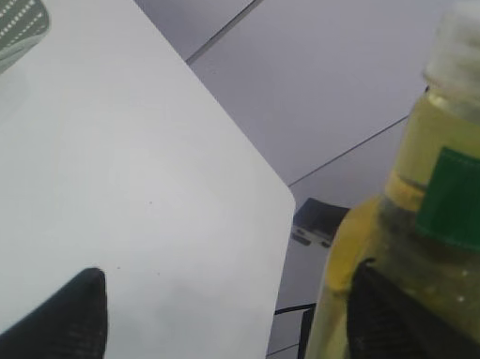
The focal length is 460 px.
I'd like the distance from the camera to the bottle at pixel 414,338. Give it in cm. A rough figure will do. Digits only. 8
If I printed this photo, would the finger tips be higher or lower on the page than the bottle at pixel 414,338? higher
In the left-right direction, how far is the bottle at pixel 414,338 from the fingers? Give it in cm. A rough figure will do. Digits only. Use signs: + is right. 3
